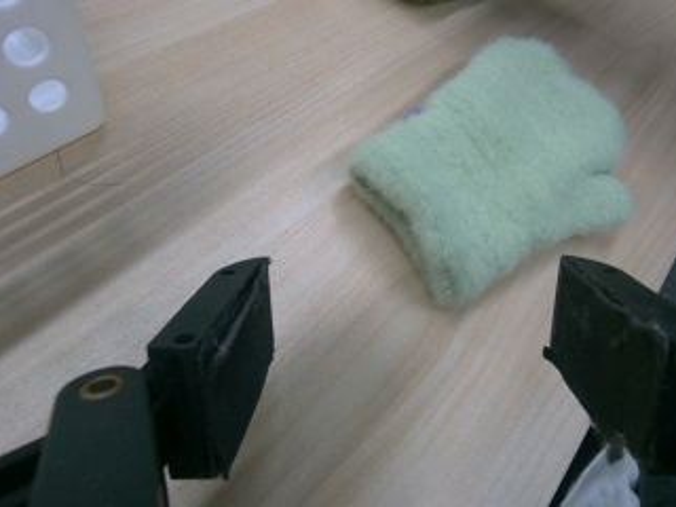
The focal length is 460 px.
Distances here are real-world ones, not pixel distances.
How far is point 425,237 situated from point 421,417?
0.051m

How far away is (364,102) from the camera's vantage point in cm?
17.6

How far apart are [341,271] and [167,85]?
0.284ft

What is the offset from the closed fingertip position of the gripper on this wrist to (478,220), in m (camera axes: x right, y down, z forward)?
(0.023, -0.018, 0.025)

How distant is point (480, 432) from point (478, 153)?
3.40 inches

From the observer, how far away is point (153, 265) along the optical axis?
0.429 ft

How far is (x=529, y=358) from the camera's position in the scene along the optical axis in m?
0.141

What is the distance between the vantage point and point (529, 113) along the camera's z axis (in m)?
0.156

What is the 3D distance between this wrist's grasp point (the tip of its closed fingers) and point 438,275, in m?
0.022

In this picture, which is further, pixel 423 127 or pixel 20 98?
pixel 423 127

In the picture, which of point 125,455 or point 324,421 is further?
point 324,421

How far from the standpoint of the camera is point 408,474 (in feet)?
0.391

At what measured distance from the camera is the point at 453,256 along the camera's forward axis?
0.426ft

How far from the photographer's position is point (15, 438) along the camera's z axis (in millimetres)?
107

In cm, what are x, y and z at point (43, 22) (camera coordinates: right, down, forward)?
(-6.4, -5.1, 10.6)

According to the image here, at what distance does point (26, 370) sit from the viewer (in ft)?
0.372

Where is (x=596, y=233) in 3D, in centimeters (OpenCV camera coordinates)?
(10.1, -0.8, 17.1)

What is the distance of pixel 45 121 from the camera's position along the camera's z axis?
0.415ft

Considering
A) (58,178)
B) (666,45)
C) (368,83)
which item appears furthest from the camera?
(666,45)

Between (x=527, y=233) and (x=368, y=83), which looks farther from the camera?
(x=368, y=83)

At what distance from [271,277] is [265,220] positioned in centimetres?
1.9

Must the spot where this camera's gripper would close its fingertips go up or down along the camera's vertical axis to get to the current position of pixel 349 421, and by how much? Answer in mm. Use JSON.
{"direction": "down", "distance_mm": 37}

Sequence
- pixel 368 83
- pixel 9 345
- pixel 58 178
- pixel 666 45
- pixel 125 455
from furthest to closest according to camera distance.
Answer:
pixel 666 45
pixel 368 83
pixel 58 178
pixel 9 345
pixel 125 455

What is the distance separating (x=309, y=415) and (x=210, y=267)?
0.050 m

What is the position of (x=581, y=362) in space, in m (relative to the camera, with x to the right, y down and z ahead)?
(0.046, 0.021, 0.082)

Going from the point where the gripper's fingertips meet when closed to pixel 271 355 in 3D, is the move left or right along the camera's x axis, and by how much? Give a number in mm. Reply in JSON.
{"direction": "left", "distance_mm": 36}
